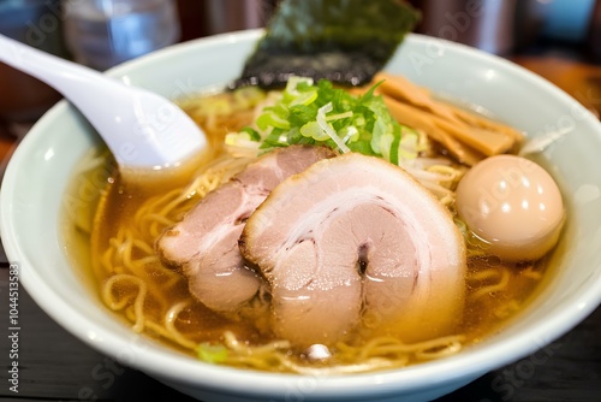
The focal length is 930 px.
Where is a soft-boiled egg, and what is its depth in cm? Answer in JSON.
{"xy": [511, 207], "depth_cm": 36.2}
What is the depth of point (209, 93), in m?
0.474
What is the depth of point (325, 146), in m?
0.364
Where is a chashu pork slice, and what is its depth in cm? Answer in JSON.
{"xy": [356, 254], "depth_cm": 33.4}
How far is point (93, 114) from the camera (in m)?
0.405
